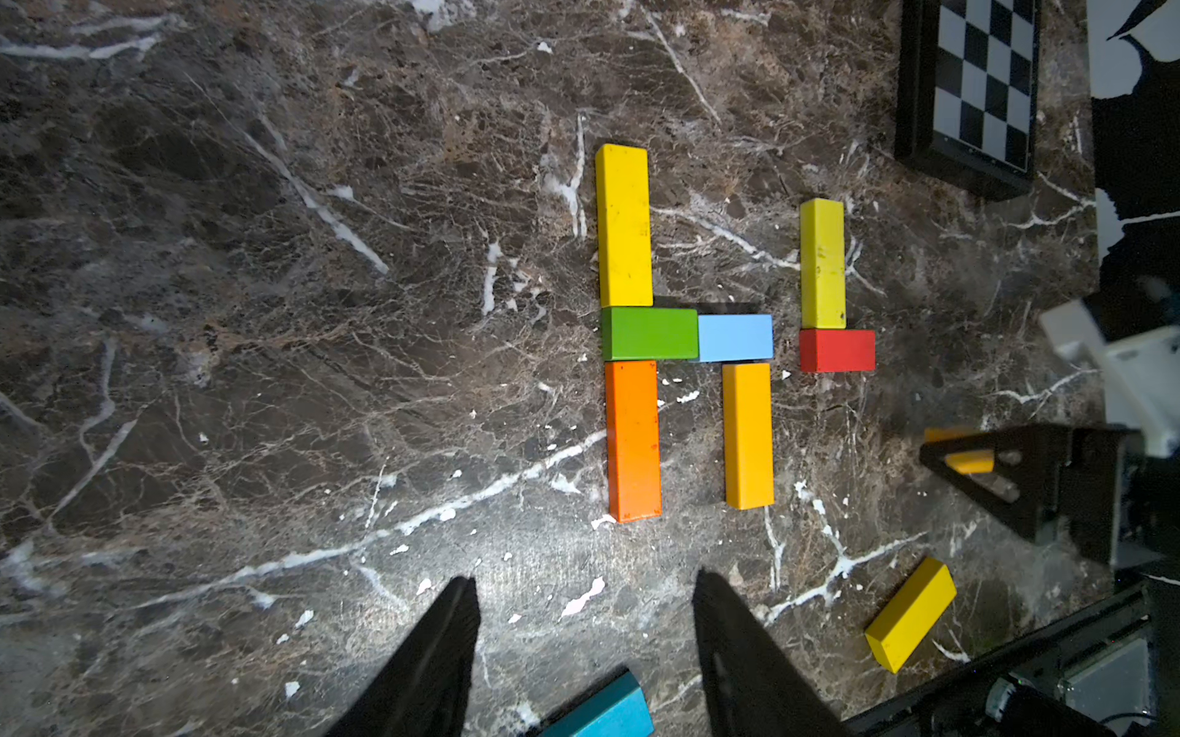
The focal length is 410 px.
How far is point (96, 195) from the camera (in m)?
0.177
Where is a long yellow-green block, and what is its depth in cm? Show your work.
Location: (821, 216)
Edge pixels: (822, 199), (823, 328)
Size in the image = sqrt((823 - 822)^2 + (328 - 199)^2) = 129 px
Actual size: about 8.9 cm
Distance from the camera = focal length * actual size / size in the image = 410 * 8.9 / 129 = 28.3 cm
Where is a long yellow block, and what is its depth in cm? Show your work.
Location: (911, 612)
Edge pixels: (875, 658), (947, 569)
Size in the image = sqrt((947 - 875)^2 + (658 - 569)^2) = 114 px
Actual size: about 9.4 cm
Distance from the camera = focal length * actual size / size in the image = 410 * 9.4 / 114 = 33.8 cm
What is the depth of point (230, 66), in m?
0.194
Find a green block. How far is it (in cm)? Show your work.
Location: (645, 333)
Edge pixels: (649, 307), (650, 359)
Size in the image = sqrt((650 - 649)^2 + (359 - 307)^2) = 52 px
Actual size: about 3.0 cm
Distance from the camera = focal length * actual size / size in the image = 410 * 3.0 / 52 = 23.7 cm
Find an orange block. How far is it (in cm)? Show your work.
Location: (633, 410)
Edge pixels: (607, 442), (659, 440)
Size in the image = sqrt((659 - 607)^2 + (442 - 440)^2) = 52 px
Actual size: about 3.2 cm
Distance from the camera = focal length * actual size / size in the image = 410 * 3.2 / 52 = 25.2 cm
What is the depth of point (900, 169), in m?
0.355
